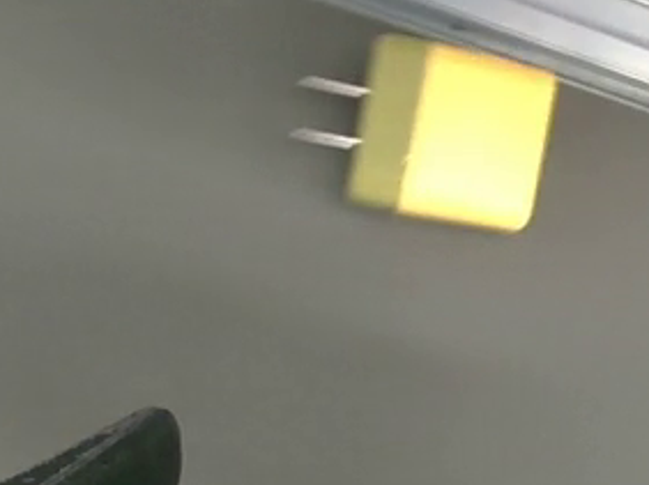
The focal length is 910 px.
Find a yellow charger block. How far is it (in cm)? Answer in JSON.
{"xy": [454, 120], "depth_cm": 22.1}
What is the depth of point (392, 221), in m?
0.246
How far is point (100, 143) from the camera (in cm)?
23.9
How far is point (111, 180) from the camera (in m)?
0.240
